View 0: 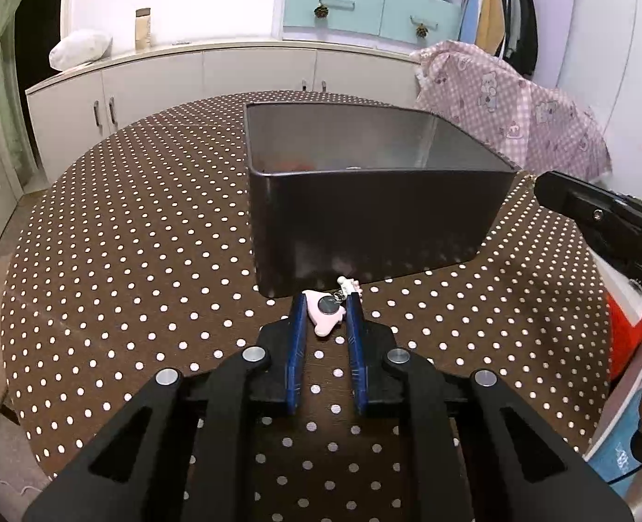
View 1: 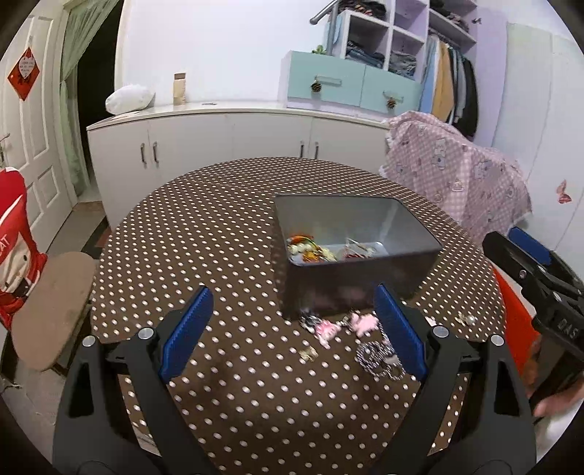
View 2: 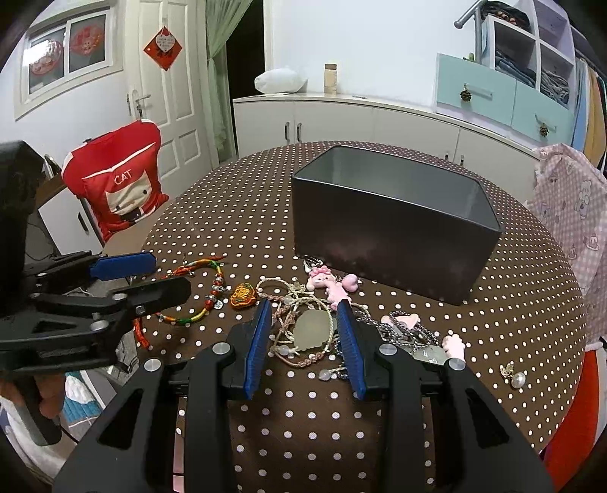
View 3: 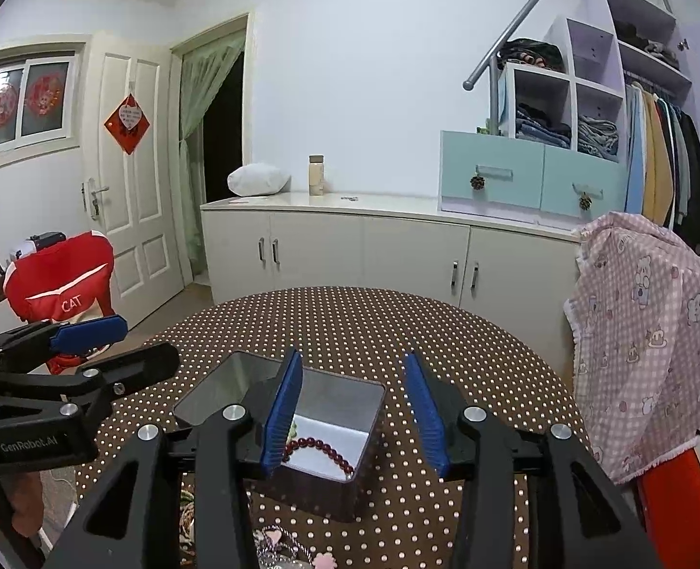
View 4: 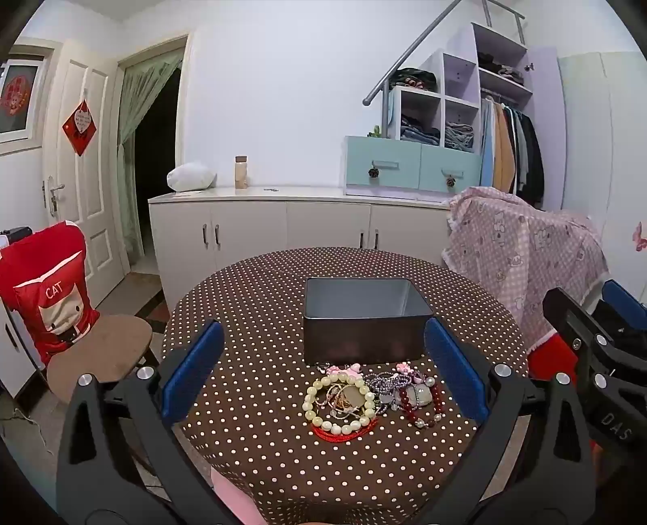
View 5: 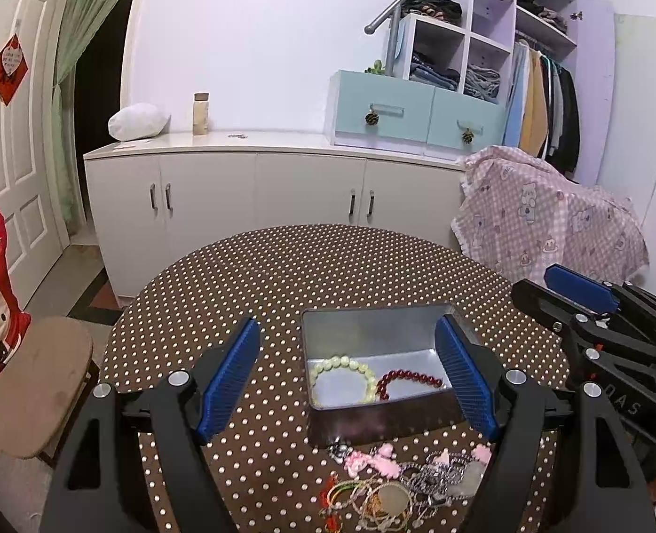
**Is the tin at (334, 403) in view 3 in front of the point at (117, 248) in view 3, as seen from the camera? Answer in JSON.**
{"value": true}

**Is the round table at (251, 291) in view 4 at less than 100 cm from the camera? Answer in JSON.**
{"value": true}

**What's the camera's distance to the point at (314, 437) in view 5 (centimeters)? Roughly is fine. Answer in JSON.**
{"value_cm": 18}

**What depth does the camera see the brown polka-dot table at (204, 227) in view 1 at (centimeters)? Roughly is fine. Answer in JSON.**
{"value_cm": 26}

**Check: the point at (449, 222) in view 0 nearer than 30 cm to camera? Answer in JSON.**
{"value": true}

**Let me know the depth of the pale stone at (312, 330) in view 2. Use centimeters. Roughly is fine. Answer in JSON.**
{"value_cm": 13}

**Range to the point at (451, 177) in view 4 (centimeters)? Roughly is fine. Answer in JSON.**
{"value_cm": 112}

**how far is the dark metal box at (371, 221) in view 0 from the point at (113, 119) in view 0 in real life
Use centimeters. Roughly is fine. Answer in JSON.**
{"value_cm": 104}

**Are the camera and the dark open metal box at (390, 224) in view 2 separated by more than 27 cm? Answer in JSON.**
{"value": false}

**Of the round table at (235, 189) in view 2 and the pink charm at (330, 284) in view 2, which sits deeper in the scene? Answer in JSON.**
{"value": "round table"}

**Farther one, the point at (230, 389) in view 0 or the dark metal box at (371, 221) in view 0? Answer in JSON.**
{"value": "dark metal box at (371, 221) in view 0"}

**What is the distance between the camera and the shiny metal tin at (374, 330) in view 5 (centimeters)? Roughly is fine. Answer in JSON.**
{"value_cm": 25}

